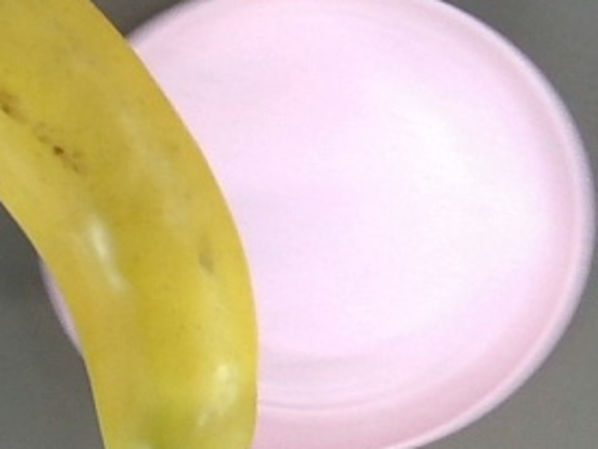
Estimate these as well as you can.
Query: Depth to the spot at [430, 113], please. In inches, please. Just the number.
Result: 12.2
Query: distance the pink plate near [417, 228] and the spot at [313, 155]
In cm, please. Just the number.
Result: 5.0
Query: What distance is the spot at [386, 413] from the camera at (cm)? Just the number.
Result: 35.3
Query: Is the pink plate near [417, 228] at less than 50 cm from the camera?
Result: Yes.
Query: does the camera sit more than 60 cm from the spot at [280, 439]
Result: No.
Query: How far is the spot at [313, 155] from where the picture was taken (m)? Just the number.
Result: 0.317
